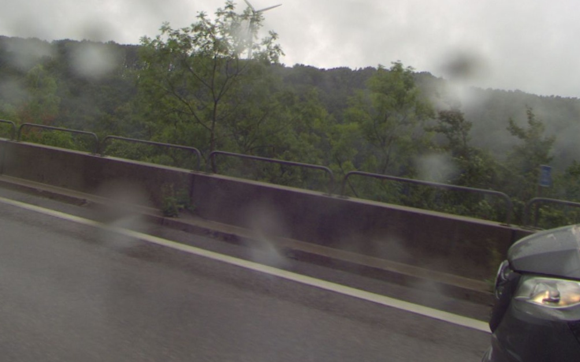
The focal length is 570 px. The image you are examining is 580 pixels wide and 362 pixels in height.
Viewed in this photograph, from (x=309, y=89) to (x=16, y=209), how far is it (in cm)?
947

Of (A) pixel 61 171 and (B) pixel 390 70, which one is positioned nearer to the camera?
(A) pixel 61 171

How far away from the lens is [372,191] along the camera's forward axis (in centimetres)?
1735

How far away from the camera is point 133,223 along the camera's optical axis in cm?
881

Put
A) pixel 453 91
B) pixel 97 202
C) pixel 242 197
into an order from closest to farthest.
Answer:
pixel 242 197 → pixel 97 202 → pixel 453 91

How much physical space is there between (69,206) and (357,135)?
10907 mm

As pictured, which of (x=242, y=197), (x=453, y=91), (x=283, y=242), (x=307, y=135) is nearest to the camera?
(x=283, y=242)

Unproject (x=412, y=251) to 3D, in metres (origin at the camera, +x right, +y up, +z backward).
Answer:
(1.64, -0.90, -7.77)

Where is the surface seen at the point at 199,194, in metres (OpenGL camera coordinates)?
(-1.49, -0.22, -9.42)

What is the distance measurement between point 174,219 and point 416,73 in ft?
36.4

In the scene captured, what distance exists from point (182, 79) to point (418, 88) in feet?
24.2

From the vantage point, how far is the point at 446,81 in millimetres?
13385

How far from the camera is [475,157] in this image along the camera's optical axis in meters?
13.3

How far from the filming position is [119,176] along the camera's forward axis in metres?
10.3

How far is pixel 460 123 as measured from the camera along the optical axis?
13.5m

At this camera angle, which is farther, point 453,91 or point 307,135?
point 307,135

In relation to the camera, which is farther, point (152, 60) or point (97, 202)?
point (152, 60)

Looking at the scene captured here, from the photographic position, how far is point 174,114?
67.5ft

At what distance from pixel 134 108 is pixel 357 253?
32.4ft

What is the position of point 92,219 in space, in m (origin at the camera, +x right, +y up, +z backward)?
(-2.97, -0.56, -8.53)

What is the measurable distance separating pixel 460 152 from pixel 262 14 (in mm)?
6444

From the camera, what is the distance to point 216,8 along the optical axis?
50.5ft

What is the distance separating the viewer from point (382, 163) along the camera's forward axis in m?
18.3
